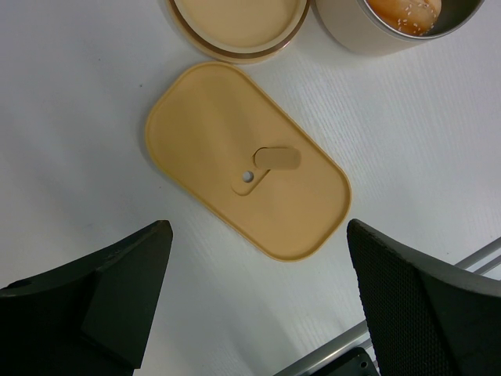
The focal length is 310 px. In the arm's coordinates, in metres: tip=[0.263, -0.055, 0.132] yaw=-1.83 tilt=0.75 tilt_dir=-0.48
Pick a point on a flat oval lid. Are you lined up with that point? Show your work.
Flat oval lid: pixel (235, 141)
Spot straight below the gripper: (231, 191)
Gap right in the image ≈ 0.003 m
Gap up in the image ≈ 0.043 m
Image right, in the arm's axes = (cos(yaw), sin(yaw)) = (cos(-1.83), sin(-1.83)) = (-0.256, -0.967)
Image up, in the arm's axes = (-sin(yaw), cos(yaw)) = (0.967, -0.256)
Move = gap right * image right + gap up * image up = 0.003 * (-0.256, -0.967) + 0.043 * (0.967, -0.256) = (0.041, -0.014) m
Goal = tip + move = (0.263, -0.055) + (0.041, -0.014) = (0.304, -0.069) m
Length of the move = sqrt(0.041^2 + (-0.014)^2) = 0.043 m
Lined up (within 0.02 m)? 0.043 >= 0.02, so no
